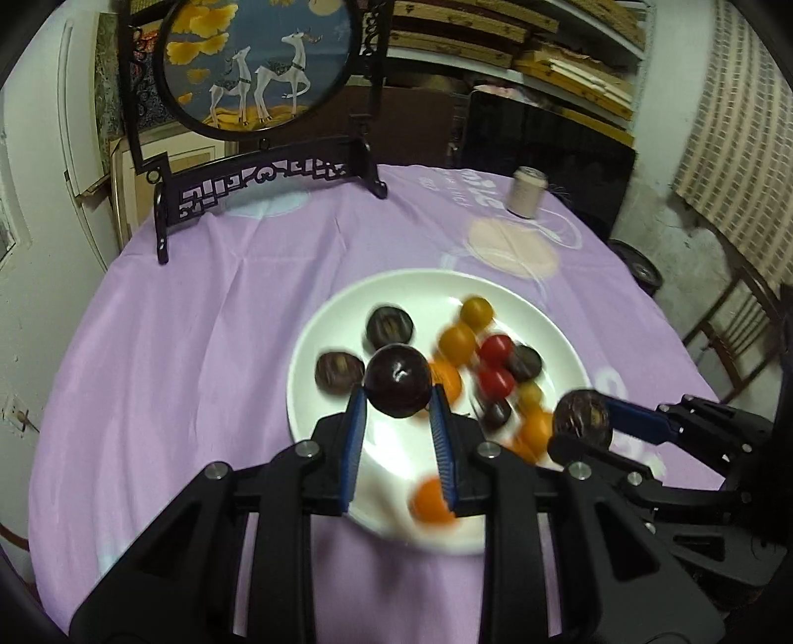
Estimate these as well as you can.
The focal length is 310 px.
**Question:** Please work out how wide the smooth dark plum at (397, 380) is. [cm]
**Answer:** Roughly 2.7 centimeters.

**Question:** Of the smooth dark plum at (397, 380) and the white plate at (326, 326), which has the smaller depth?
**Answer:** The smooth dark plum.

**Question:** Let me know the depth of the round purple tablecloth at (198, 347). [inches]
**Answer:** Roughly 9.8 inches.

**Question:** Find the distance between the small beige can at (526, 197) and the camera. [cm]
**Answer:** Roughly 49.3 centimeters.

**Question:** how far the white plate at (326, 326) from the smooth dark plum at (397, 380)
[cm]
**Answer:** Roughly 15.5 centimeters.

